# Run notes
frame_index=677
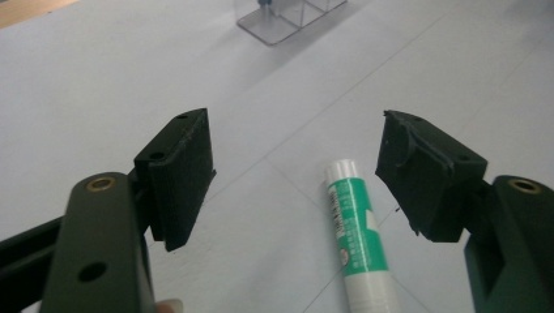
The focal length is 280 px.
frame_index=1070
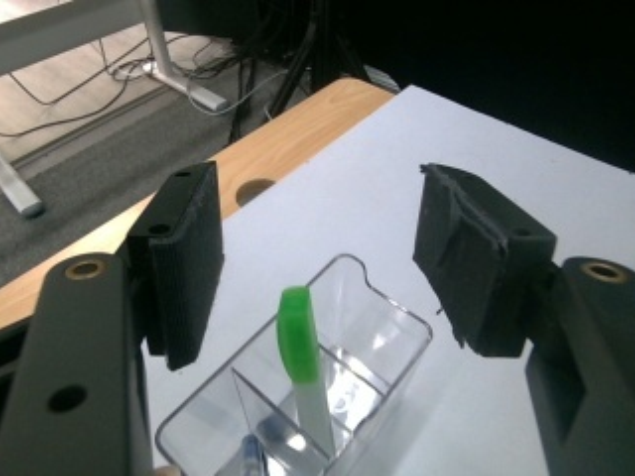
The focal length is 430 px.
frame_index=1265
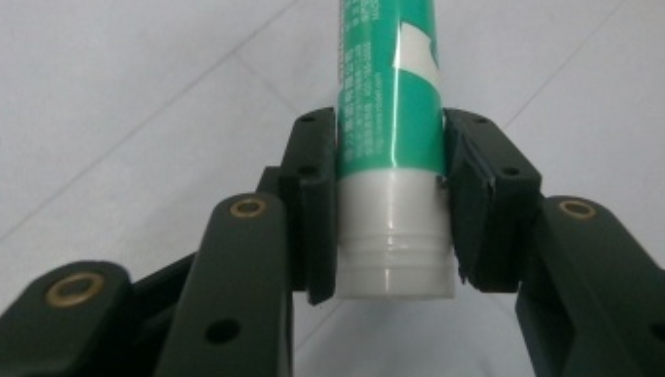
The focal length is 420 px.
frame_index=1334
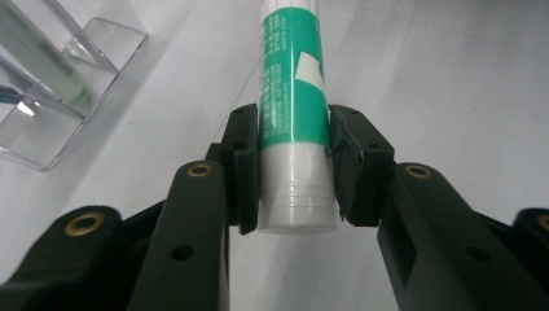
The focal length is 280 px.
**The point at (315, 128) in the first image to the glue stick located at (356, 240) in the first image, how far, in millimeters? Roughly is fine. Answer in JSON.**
{"estimate_mm": 101}

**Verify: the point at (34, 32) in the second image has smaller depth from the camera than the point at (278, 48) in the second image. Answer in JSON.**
{"estimate": true}

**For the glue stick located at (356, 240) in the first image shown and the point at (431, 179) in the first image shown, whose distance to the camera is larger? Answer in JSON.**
{"estimate": "glue stick located at (356, 240) in the first image shown"}

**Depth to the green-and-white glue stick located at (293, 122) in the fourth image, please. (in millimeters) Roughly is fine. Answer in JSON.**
{"estimate_mm": 84}

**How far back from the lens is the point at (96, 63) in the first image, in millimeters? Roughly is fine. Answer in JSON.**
{"estimate_mm": 267}

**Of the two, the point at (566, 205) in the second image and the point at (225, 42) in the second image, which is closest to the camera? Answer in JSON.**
{"estimate": "point at (566, 205) in the second image"}

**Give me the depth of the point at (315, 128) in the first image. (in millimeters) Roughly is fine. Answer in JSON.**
{"estimate_mm": 231}

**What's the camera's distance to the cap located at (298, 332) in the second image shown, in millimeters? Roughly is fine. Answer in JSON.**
{"estimate_mm": 188}

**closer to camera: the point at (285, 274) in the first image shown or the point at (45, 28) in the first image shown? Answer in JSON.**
{"estimate": "point at (285, 274) in the first image shown"}

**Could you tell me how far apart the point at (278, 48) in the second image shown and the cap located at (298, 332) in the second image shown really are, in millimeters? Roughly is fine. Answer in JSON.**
{"estimate_mm": 1726}

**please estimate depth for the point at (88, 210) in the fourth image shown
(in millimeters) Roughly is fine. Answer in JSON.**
{"estimate_mm": 62}

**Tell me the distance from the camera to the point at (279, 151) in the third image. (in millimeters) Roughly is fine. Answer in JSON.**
{"estimate_mm": 150}

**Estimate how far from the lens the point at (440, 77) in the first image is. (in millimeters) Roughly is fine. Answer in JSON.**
{"estimate_mm": 266}

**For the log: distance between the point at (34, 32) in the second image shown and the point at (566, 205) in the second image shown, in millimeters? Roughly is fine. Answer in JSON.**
{"estimate_mm": 1551}

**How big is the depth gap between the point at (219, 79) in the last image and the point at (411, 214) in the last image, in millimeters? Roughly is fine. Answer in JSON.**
{"estimate_mm": 138}

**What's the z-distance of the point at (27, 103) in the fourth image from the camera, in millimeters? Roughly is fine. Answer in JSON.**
{"estimate_mm": 199}

